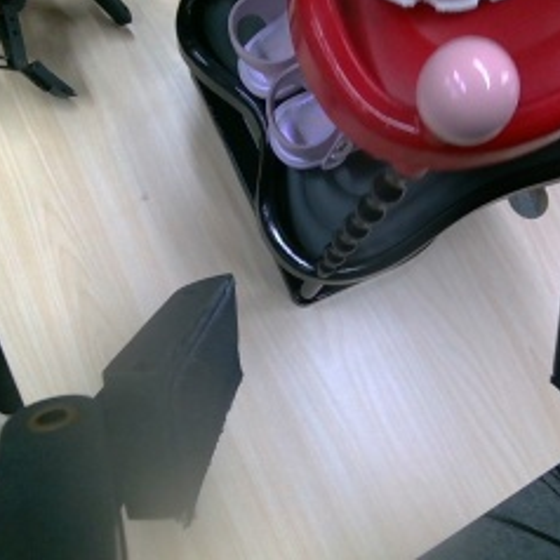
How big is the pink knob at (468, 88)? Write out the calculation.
Real span ≈ 3.2 cm
Edges: (468, 36), (468, 144)
Span in pixels = 144 - 36 = 108 px
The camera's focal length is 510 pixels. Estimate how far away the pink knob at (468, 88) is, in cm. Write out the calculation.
Depth = focal length · real span / span in pixels = 510 · 3.2 / 108 = 15.1 cm
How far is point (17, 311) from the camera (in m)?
0.422
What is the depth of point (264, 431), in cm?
44.3
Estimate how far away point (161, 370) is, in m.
0.070
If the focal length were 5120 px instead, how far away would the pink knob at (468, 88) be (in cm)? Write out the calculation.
Depth = focal length · real span / span in pixels = 5120 · 3.2 / 108 = 151.7 cm
